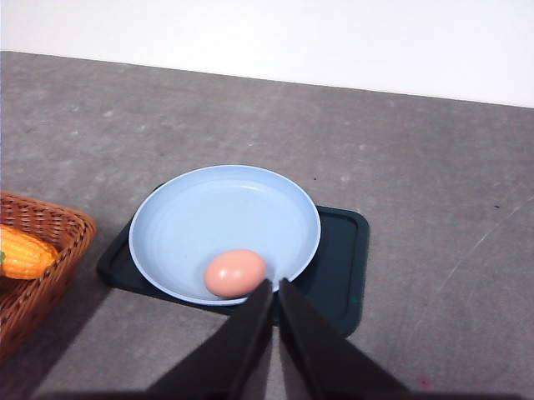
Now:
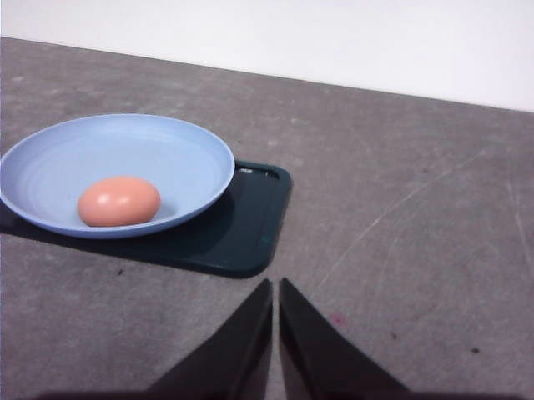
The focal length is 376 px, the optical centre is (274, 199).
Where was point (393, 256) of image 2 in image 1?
[469, 312]
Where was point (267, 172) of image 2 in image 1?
[345, 218]
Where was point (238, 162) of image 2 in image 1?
[318, 208]
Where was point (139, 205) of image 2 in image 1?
[251, 278]
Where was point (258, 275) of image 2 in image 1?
[351, 335]
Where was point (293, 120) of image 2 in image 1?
[361, 146]
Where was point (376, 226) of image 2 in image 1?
[452, 277]
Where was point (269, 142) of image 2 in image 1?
[343, 178]
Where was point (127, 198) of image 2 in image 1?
[240, 272]
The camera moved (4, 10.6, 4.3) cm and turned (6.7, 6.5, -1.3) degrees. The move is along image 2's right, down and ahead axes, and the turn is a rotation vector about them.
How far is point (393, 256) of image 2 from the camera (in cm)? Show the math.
Match in image 1: (469, 312)
Lens distortion: small
With the camera's turn undone = (469, 312) rotated by (-6.7, -6.5, 1.3) degrees = (422, 359)
Parallax in y = 359 - 256 = 103 px
Pixels from centre = 359 - 199 = 160 px
Depth = (focal length * move down - pixels from centre * move ahead) / parallax = (376 * 10.6 - 160 * 4.3) / 103 = (3985.6 - 688) / 103 = 3297.6 / 103 = 32.0 cm
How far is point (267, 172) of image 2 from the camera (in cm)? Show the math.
Match in image 1: (345, 218)
Lens distortion: small
With the camera's turn undone = (345, 218) rotated by (-6.7, -6.5, 1.3) degrees = (301, 263)
Parallax in y = 263 - 172 = 91 px
Pixels from centre = 263 - 199 = 64 px
Depth = (focal length * move down - pixels from centre * move ahead) / parallax = (376 * 10.6 - 64 * 4.3) / 91 = (3985.6 - 275.2) / 91 = 3710.4 / 91 = 40.8 cm
